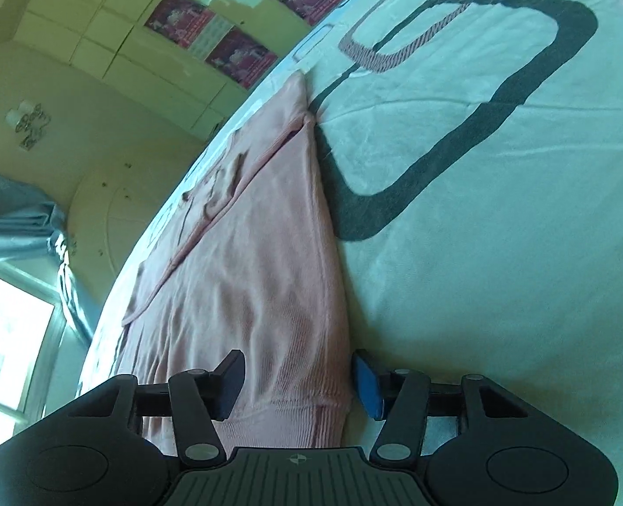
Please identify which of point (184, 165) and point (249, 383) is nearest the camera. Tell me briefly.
Looks like point (249, 383).

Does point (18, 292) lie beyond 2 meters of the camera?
no

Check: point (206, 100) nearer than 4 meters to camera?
yes

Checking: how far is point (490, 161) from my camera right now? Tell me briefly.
About 0.140 meters from the camera.

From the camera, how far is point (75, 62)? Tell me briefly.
Somewhere near 1.865 meters.

